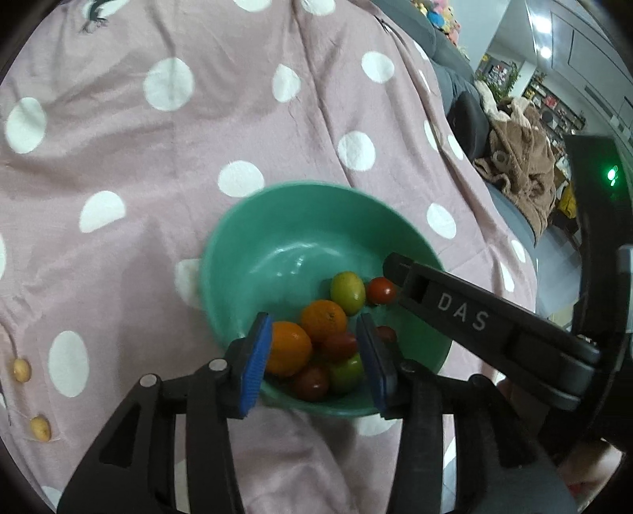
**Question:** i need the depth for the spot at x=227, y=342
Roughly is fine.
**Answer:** 12cm

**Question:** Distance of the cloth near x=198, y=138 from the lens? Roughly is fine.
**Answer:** 27cm

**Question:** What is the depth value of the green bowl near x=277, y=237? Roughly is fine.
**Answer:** 24cm

